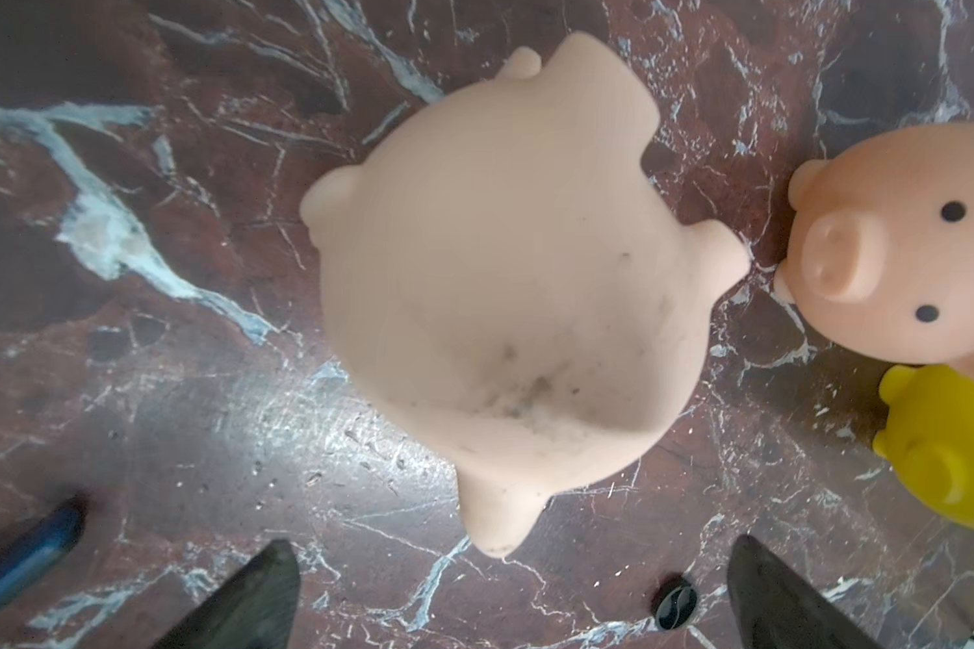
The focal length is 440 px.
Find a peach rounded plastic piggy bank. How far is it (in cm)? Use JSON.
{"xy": [523, 289], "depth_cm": 8.8}
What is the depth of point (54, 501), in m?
0.151
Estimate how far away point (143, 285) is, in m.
0.146
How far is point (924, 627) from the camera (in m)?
0.471
